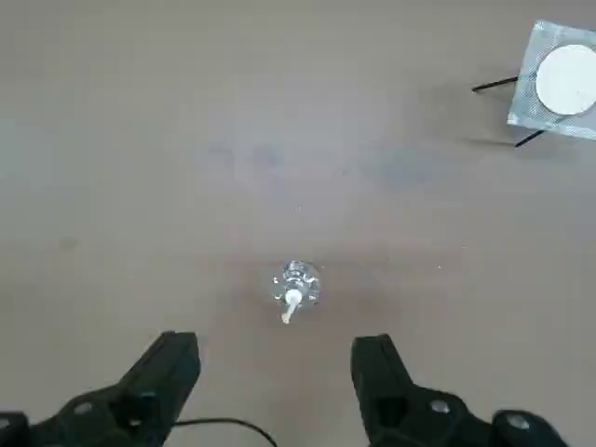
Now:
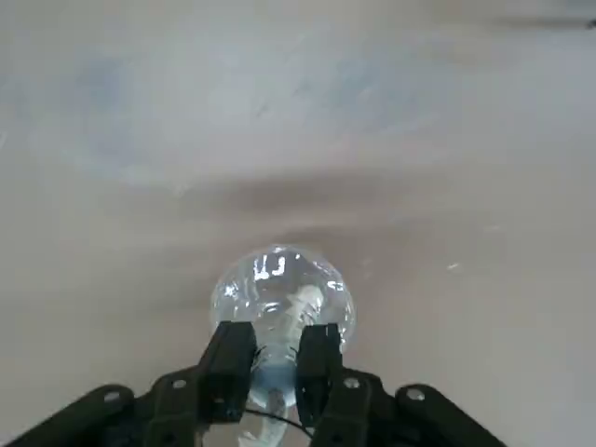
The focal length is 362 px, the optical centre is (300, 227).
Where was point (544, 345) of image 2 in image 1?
[494, 325]
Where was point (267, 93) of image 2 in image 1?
[346, 168]
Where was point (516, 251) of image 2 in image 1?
[475, 264]
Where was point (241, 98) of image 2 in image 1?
[333, 169]
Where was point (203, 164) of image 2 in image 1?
[310, 199]
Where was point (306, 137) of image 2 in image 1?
[363, 191]
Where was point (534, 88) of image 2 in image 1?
[483, 176]
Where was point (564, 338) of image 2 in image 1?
[506, 322]
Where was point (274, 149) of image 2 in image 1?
[346, 195]
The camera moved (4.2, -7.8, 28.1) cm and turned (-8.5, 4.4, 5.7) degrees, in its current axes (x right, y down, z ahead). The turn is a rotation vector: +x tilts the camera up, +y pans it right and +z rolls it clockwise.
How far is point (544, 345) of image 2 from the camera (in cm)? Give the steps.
Match in image 1: (494, 325)
Lens distortion: small
With the camera's turn undone = (494, 325) rotated by (8.5, -4.4, -5.7) degrees = (461, 250)
Disparity in y = 250 − 345 = -95 px
Pixels from centre = 250 − 227 = 23 px
Depth = (focal length × move down − pixels from centre × move ahead) / disparity = (362 × (-7.8) − 23 × 28.1) / (-95) = (-2823.6 − 646.3) / (-95) = -3469.9 / (-95) = 36.5 cm
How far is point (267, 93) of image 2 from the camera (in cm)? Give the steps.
Match in image 1: (346, 168)
Lens distortion: small
With the camera's turn undone = (346, 168) rotated by (8.5, -4.4, -5.7) degrees = (310, 109)
Disparity in x = 310 − 267 = 43 px
Pixels from centre = 310 − 300 = 10 px
Depth = (focal length × move right − pixels from centre × move ahead) / disparity = (362 × 4.2 − 10 × 28.1) / 43 = (1520.4 − 281) / 43 = 1239.4 / 43 = 28.8 cm
